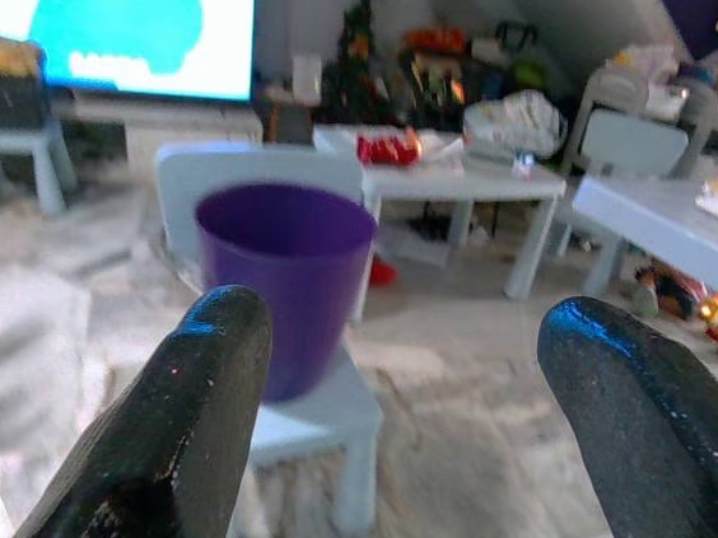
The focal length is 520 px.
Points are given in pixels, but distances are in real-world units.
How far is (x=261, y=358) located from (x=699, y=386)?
0.068 m

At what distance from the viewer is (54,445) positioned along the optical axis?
1054 mm

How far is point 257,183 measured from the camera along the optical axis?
886 mm

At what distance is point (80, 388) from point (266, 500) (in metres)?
0.524

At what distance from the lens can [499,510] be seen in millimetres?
1063

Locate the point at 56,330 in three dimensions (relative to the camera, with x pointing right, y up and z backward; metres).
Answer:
(-0.786, -0.158, -1.351)

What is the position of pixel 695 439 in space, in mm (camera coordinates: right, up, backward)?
(41, -21, -61)

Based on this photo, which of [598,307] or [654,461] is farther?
[598,307]

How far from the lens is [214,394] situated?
0.068 metres

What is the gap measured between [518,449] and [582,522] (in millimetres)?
201

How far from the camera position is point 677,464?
0.063m

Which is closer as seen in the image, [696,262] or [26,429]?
[696,262]

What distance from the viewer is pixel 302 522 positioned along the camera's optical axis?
983 millimetres

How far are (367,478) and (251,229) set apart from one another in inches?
19.44

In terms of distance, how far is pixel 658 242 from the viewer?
57.3cm

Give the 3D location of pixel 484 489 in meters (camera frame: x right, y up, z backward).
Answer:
(0.270, -0.475, -1.104)

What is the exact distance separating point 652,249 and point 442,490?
722 millimetres

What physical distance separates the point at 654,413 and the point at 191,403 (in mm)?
60

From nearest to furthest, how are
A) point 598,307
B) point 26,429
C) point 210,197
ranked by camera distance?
point 598,307
point 210,197
point 26,429

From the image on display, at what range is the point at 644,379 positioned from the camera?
0.230ft

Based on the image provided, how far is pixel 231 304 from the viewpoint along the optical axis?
89 mm

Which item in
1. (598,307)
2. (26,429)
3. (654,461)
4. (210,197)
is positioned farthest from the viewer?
(26,429)

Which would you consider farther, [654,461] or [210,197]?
[210,197]
